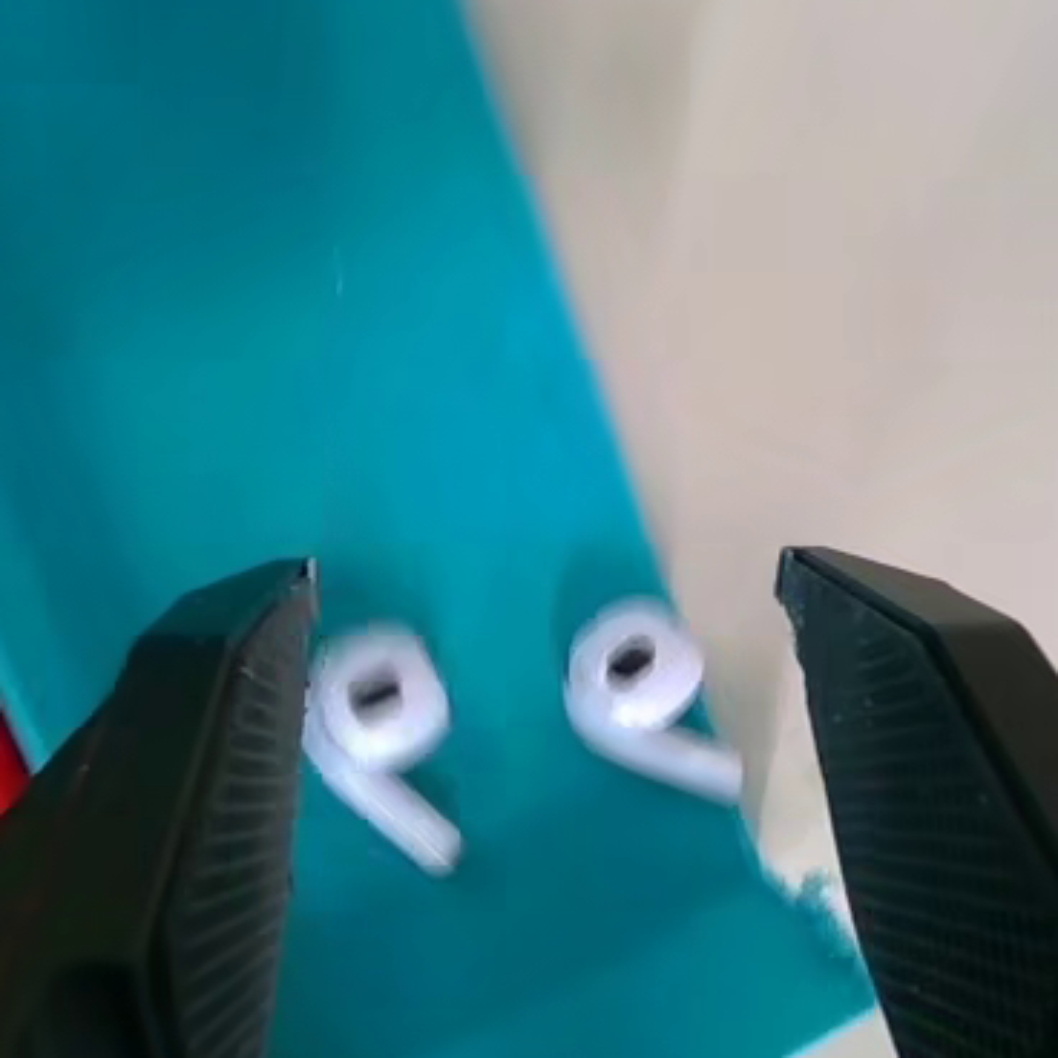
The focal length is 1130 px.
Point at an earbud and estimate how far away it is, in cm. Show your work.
Location: (636, 662)
Endpoints: (607, 607), (671, 785)
Size in the image = √((671 - 607)² + (785 - 607)²) = 189 px
Physical size ≈ 3.1 cm
Depth = focal length × physical size / size in the image = 1130 × 3.1 / 189 = 18.5 cm
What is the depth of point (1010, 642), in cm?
7.6
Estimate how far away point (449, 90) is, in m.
0.176
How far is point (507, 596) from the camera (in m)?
0.180
